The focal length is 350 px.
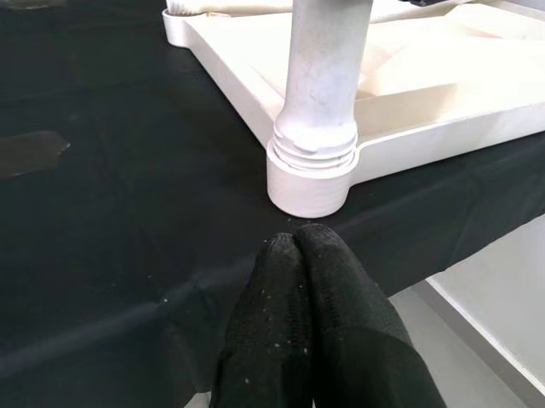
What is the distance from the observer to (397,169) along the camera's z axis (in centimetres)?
25.8

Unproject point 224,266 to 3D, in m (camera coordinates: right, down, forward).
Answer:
(-0.029, 0.036, 0.202)

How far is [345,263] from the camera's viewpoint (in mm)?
72

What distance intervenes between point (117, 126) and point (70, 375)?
0.19m

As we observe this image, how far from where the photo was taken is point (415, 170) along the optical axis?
0.880 ft

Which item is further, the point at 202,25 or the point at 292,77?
the point at 202,25

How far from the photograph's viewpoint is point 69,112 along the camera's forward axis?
0.978ft

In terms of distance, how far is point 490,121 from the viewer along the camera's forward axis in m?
0.27

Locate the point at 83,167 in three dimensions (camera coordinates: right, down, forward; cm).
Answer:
(-13.7, -2.8, 24.9)

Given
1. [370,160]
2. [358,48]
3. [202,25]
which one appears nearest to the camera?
[358,48]

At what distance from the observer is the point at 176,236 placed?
20.9 cm

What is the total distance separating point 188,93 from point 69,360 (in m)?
0.26

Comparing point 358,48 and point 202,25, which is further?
point 202,25

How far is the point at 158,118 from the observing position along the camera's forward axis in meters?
0.30

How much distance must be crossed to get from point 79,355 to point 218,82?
25.4 centimetres

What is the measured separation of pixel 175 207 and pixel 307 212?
3.36 inches

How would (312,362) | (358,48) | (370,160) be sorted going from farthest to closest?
(370,160), (358,48), (312,362)

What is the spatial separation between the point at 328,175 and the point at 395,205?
0.07 m

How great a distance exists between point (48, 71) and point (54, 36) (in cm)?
11.2

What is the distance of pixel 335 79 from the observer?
0.17 meters

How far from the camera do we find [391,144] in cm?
23.7

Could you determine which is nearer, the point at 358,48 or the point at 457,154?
the point at 358,48

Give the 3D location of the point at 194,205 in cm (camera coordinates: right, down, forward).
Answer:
(-5.2, 0.0, 22.9)
